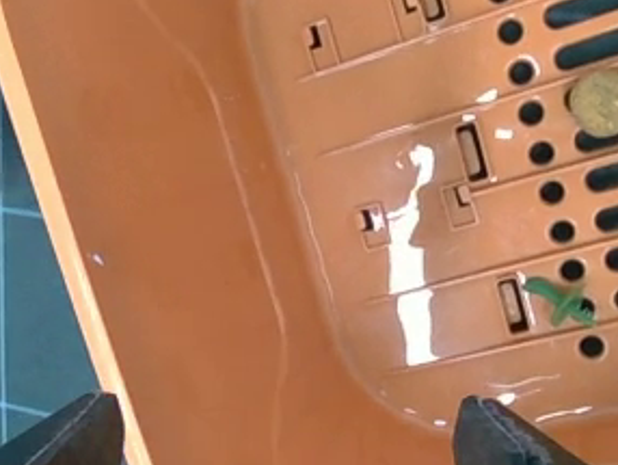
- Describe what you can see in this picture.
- The camera looks down into a shiny plastic container whose base has holes, slots and raised lines. A couple of small items lie towards the right, and bright reflections show on the base. Dark gripper tips are visible at the bottom, and a blue-grey surface with pale lines can be seen outside the container on the left.
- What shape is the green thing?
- It is roughly cross-shaped, with thin arms extending from the middle.
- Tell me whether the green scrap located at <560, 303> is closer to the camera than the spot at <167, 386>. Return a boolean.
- False
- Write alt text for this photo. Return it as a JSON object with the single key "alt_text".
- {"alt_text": "Looking down into an orange plastic container with holes and slots in its base, with a small green item and a round tan item inside."}
